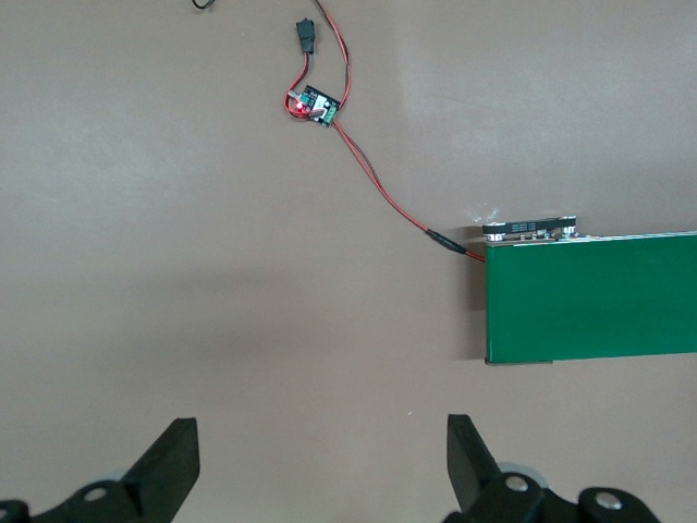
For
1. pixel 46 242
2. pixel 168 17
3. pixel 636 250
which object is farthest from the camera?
pixel 46 242

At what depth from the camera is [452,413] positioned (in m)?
0.635

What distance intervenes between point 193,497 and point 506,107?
2.405 feet

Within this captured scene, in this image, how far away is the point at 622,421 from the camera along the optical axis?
0.612 metres

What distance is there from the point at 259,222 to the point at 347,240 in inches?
4.83

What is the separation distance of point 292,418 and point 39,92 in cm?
56.6

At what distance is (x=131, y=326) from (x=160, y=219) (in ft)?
0.540

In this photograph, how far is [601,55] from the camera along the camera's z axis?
52.4 cm

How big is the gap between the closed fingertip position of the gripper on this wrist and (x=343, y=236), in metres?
0.425

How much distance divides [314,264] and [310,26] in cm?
30.0

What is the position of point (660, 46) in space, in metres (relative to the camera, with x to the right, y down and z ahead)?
(0.383, -0.273, 0.520)

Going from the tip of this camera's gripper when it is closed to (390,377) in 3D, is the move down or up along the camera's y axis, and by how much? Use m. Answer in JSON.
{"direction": "down", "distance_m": 0.099}

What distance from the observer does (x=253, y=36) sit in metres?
0.533

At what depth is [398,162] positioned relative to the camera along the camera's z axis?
55.7cm

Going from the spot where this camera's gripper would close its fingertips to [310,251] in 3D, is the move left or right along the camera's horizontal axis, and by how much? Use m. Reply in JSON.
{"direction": "left", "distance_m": 0.046}

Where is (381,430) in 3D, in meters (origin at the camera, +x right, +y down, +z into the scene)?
(0.044, 0.245, 0.627)

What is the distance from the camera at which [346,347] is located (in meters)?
0.605

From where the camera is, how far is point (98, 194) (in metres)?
0.577

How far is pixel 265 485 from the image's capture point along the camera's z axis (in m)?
0.651

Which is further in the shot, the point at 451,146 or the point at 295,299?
the point at 295,299

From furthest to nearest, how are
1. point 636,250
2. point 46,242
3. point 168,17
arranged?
1. point 46,242
2. point 168,17
3. point 636,250

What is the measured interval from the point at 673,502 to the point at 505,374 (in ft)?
1.087

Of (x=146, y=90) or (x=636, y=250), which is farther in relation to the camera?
(x=146, y=90)

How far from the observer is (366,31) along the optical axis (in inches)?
20.78

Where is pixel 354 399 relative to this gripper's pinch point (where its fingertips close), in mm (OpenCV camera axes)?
(14, 133, 455)

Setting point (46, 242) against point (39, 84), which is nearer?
point (39, 84)

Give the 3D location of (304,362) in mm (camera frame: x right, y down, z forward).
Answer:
(-69, 139, 611)
